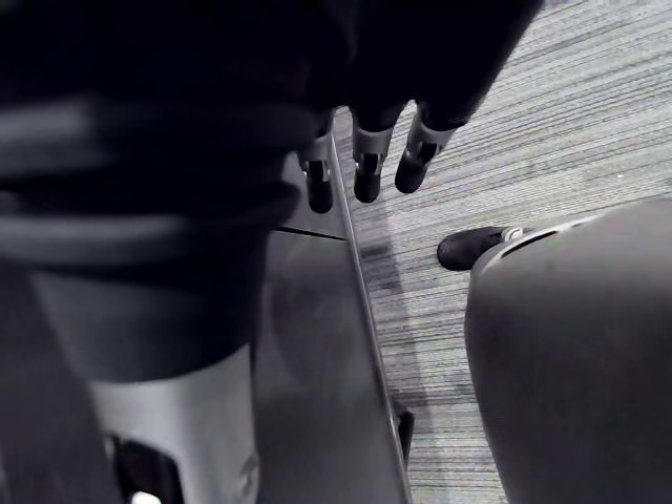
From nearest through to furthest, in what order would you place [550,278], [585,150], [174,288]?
1. [174,288]
2. [550,278]
3. [585,150]

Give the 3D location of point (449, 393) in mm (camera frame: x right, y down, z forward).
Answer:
(232, 244, 598)

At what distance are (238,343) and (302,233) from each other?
20.2 cm

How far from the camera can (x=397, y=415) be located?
0.638 m

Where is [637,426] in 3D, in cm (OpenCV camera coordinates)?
(10.4, 5.5, 10.4)

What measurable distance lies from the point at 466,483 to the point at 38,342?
2.357ft

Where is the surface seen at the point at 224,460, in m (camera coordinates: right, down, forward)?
(-0.021, 0.041, 0.066)

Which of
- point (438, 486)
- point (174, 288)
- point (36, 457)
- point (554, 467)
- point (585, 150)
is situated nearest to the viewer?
point (174, 288)

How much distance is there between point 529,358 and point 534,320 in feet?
0.058

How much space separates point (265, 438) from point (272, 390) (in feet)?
0.077

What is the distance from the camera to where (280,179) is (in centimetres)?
6.7

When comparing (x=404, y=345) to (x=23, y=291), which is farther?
(x=404, y=345)

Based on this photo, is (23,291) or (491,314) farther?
(491,314)

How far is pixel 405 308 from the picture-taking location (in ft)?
2.053

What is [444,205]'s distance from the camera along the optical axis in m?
0.593

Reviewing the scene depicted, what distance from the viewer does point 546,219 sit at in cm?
53.0

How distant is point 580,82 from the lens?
506 mm

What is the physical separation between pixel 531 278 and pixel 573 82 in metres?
0.545

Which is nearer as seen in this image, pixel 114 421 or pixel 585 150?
pixel 114 421

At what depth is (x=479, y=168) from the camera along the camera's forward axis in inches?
22.37

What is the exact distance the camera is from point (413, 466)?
2.054 ft

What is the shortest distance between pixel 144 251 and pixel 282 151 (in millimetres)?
32

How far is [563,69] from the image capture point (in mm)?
514
